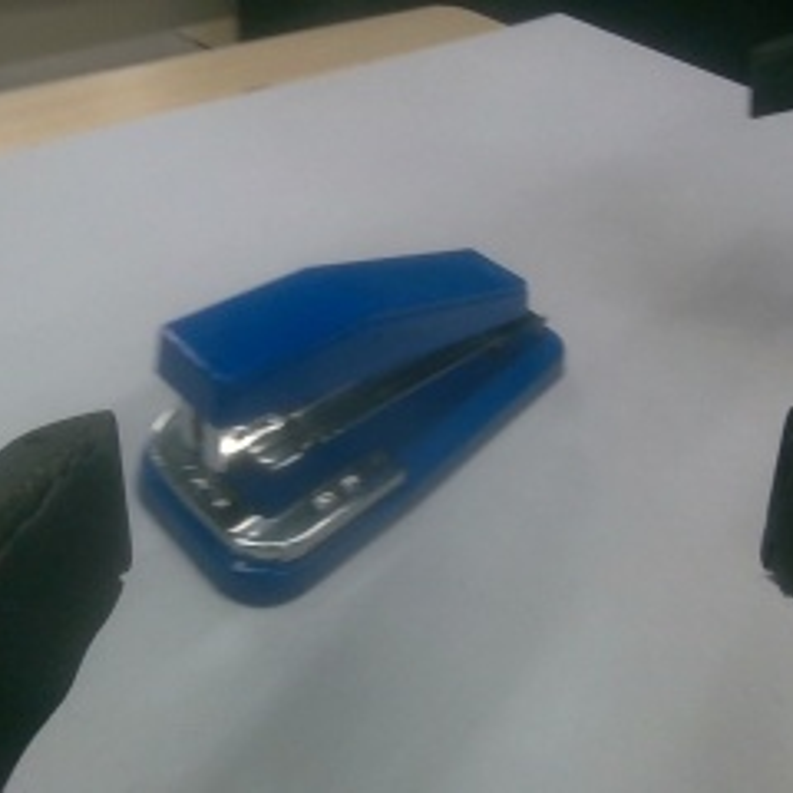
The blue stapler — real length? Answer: Looks like 11.5 cm.
